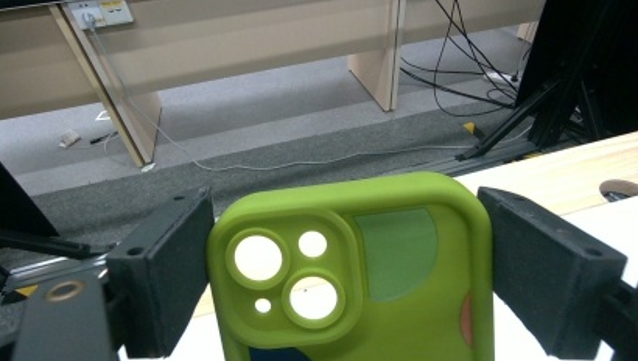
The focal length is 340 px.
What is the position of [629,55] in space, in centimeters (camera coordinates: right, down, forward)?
(94.7, -38.2, 103.8)

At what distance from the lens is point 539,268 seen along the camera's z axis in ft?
0.25

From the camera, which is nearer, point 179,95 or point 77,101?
point 77,101

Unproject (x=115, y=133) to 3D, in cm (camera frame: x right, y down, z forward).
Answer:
(-108.0, -25.2, 177.4)

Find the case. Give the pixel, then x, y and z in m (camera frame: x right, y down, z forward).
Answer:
(375,291), at (0.015, 0.030, 0.092)

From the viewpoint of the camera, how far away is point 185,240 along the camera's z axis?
0.261ft

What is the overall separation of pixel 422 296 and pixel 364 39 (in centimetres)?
154.0

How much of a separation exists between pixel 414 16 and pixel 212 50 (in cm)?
85.2

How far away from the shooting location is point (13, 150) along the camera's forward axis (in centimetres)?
172.4

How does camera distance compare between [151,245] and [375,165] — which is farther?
[375,165]

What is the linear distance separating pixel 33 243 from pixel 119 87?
0.66 meters

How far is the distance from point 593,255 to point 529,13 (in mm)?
1881

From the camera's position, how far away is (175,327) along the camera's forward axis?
74 mm

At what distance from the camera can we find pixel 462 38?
219.9cm

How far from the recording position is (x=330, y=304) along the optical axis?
0.295ft

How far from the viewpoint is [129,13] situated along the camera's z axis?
1.17 metres

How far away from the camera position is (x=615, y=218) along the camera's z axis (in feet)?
1.06

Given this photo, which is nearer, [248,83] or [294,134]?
[294,134]
